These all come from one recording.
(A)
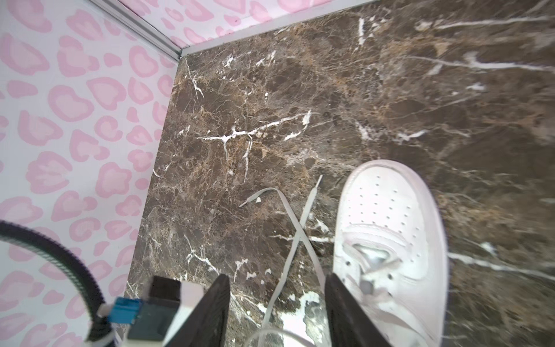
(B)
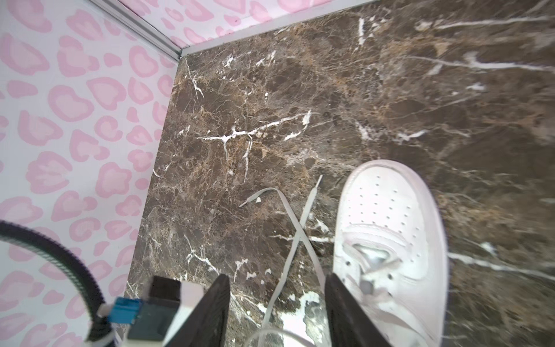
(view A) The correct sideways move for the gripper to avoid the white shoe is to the left.
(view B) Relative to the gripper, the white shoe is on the right.
